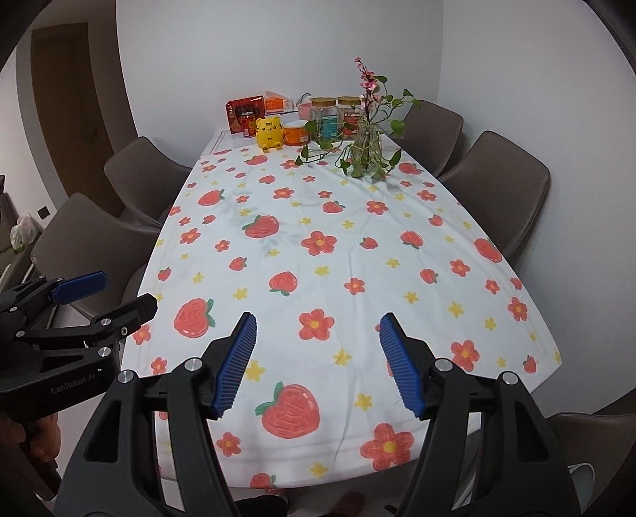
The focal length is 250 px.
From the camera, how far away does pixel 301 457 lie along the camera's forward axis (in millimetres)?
227

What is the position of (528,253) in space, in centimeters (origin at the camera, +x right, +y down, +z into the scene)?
(91.4, -0.8, 77.1)

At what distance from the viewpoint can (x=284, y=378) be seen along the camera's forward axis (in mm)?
306

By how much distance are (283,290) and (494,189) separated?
3.038ft

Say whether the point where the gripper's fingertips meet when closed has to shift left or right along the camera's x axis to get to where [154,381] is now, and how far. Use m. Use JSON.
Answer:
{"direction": "left", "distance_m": 0.064}

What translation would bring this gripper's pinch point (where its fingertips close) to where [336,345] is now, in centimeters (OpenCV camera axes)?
(2.6, 9.5, 20.9)

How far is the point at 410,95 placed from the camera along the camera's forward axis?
549 mm

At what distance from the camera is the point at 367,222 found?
0.528 metres

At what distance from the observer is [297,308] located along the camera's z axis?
1.261 ft

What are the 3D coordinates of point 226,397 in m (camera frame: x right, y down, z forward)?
(-0.033, 0.052, 0.074)

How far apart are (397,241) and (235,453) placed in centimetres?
46.9

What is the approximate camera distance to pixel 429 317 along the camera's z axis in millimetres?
361

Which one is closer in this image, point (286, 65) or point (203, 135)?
point (286, 65)

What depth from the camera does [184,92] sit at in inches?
35.75

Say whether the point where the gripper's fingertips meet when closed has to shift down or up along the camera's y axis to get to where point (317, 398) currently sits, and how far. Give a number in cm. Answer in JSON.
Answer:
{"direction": "down", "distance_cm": 15.3}

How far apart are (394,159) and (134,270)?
3.540 feet

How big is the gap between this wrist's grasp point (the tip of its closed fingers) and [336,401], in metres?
0.219

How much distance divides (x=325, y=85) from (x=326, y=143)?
1.825 feet

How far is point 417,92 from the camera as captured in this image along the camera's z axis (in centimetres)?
111.4

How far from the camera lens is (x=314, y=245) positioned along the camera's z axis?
0.483 m

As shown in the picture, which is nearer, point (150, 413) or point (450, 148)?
point (150, 413)

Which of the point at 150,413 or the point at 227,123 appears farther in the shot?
the point at 227,123

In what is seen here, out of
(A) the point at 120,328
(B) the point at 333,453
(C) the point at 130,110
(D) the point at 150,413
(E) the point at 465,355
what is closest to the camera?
(D) the point at 150,413

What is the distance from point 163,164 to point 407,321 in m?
1.362

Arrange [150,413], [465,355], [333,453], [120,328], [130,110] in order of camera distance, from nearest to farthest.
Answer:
[150,413] → [120,328] → [333,453] → [465,355] → [130,110]

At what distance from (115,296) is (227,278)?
710 millimetres

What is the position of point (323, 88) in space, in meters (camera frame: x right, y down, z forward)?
(0.029, -0.868, 1.061)
